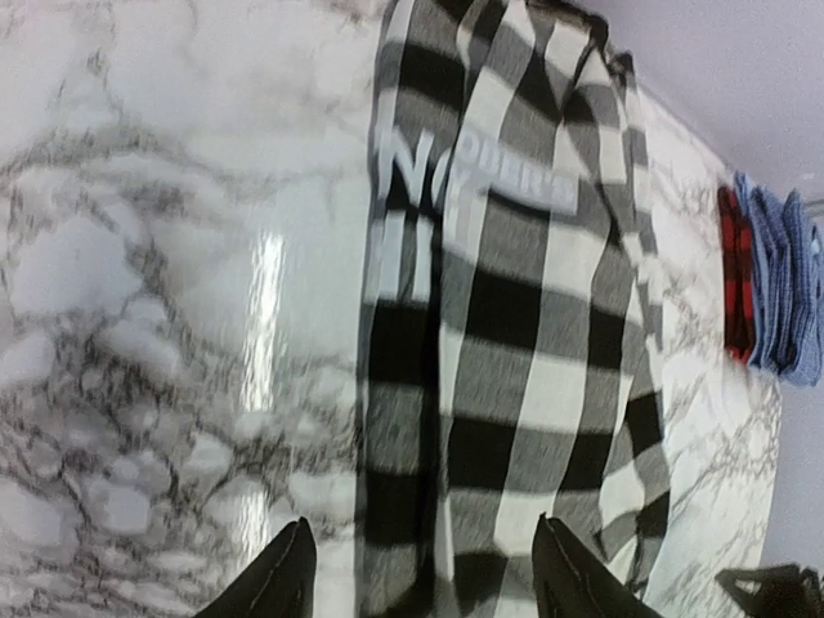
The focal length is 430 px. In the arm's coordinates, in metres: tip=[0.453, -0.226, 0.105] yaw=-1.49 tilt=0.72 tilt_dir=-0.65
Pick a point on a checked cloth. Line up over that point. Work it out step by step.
Checked cloth: pixel (510, 363)
Going straight down, the gripper lands at: (311, 459)
Gap right in the picture ≈ 0.091 m
Gap up in the picture ≈ 0.040 m
Picture right, in the arm's axes = (cos(yaw), sin(yaw)) = (cos(-1.49), sin(-1.49)) = (0.081, -0.997)
Picture up, in the arm's axes = (-sin(yaw), cos(yaw)) = (0.997, 0.081)
Move = gap right · picture right + gap up · picture up = 0.091 · (0.081, -0.997) + 0.040 · (0.997, 0.081) = (0.047, -0.087) m
Goal = tip + move = (0.453, -0.226) + (0.047, -0.087) = (0.500, -0.313) m
Length of the move = √(0.047² + (-0.087)²) = 0.099 m
Lined up before the move (within 0.02 m)? 0.099 ≥ 0.02, so no
